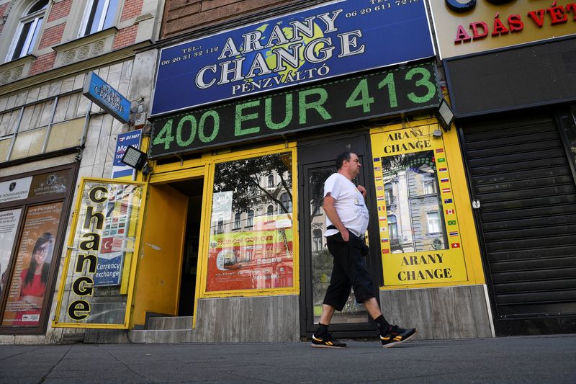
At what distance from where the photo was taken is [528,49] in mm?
5156

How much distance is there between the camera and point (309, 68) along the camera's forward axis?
6133 mm

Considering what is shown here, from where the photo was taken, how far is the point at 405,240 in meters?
4.77

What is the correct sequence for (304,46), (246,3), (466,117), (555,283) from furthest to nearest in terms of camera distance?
(246,3)
(304,46)
(466,117)
(555,283)

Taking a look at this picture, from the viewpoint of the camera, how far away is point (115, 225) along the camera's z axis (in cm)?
622

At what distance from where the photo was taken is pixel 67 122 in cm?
794

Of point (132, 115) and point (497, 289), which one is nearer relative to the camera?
point (497, 289)

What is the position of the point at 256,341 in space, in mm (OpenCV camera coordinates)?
(-406, 1931, 4914)

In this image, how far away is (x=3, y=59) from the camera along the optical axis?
10078 millimetres

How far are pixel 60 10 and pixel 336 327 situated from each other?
34.7 ft

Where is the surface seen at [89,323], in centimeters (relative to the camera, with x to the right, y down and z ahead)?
(-294, 195, 563)

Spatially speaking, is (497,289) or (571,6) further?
(571,6)

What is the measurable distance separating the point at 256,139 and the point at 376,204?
2.15 meters

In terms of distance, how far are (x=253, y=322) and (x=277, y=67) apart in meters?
4.09

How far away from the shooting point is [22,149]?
8164 millimetres

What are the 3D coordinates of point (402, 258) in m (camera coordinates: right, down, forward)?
(1.41, 0.82, 4.68)

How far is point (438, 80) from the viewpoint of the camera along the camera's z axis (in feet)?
17.1

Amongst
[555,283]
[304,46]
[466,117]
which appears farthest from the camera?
[304,46]

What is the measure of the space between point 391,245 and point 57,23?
10.0 meters

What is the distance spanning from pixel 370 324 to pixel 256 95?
3.95 m

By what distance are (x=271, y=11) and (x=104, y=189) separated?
14.4 ft

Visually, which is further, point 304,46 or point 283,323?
point 304,46

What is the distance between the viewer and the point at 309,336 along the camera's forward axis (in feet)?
15.6
